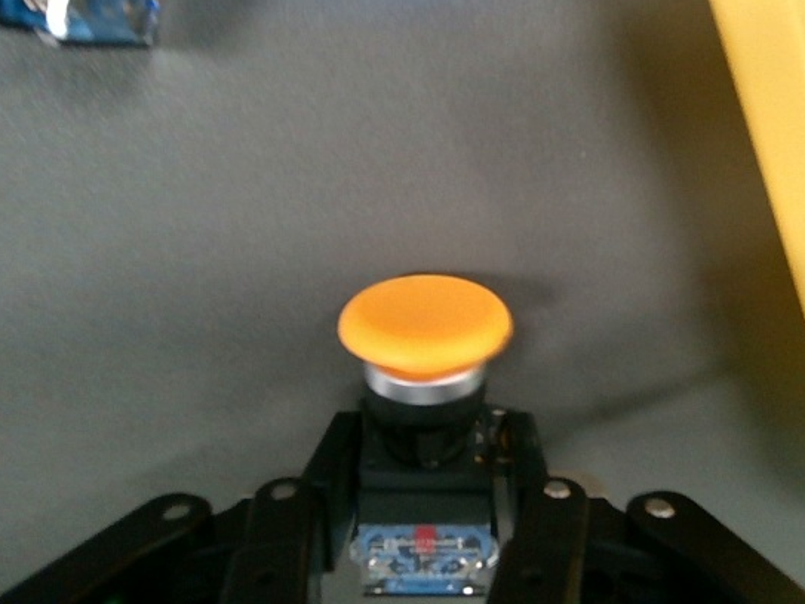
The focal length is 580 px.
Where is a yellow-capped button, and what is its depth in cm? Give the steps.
Location: (423, 328)
Opposite edges: (338, 327), (512, 327)
Apparent span = 512 - 338 = 174 px
Actual span ~ 4.0 cm
Depth = focal length * actual span / apparent span = 580 * 4.0 / 174 = 13.3 cm
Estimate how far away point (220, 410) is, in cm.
16.0
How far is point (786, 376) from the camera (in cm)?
16.6
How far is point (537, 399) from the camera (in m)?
0.165
